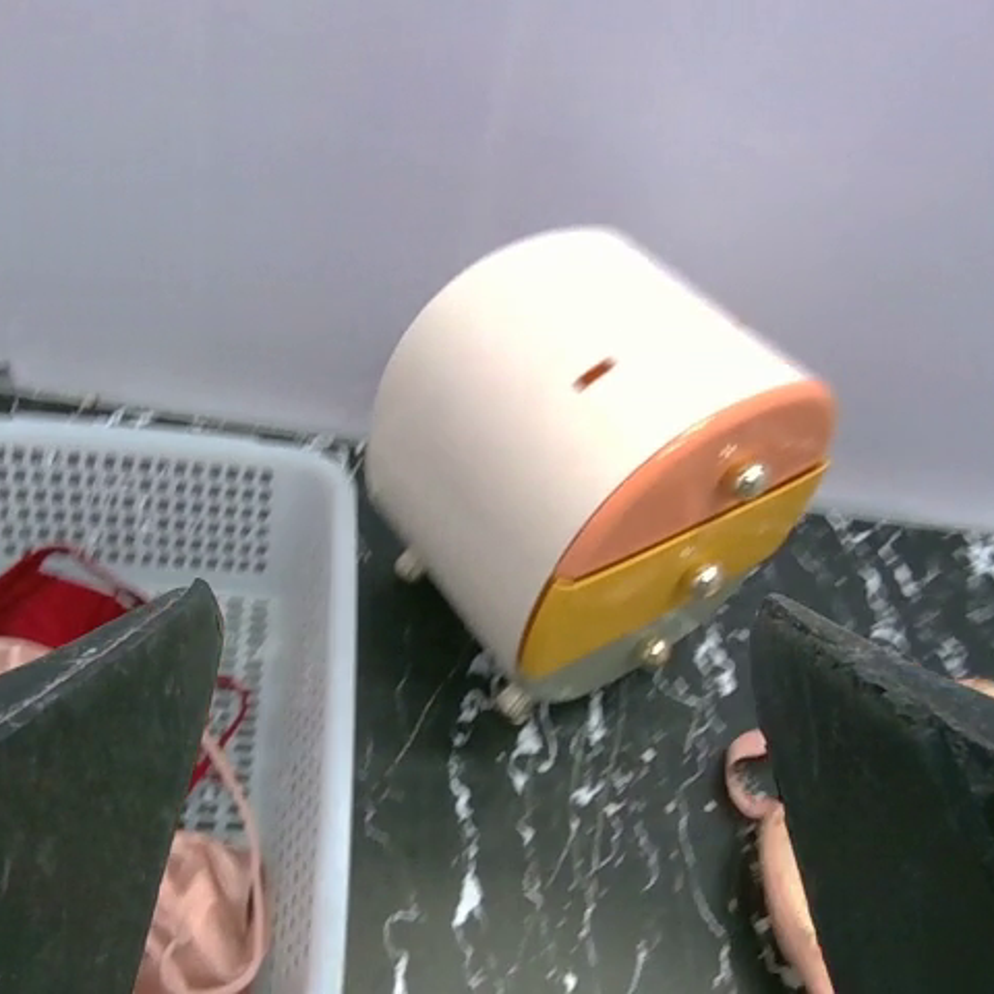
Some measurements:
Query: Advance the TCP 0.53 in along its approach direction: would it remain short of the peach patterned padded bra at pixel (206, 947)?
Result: yes
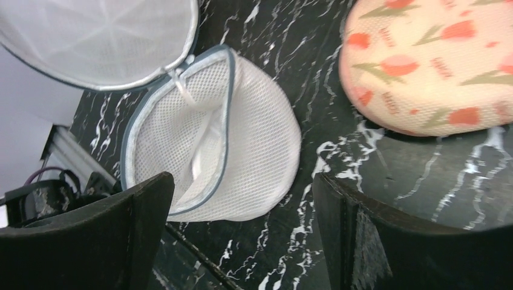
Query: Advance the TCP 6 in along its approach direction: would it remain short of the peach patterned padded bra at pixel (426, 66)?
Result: no
